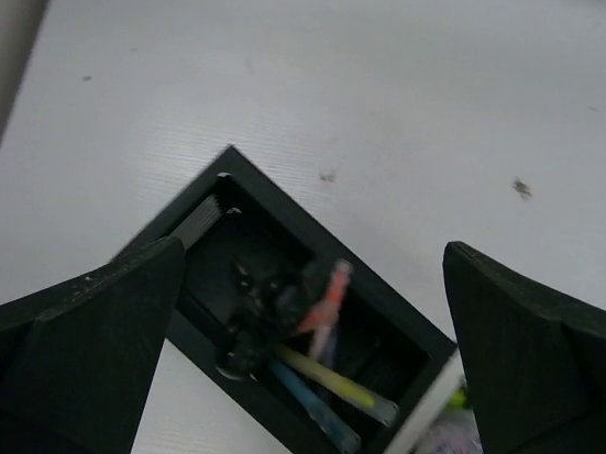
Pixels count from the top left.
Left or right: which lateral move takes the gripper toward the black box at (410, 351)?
Right.
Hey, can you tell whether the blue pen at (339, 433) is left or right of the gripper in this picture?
Right.
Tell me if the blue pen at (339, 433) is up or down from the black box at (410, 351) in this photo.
Down.
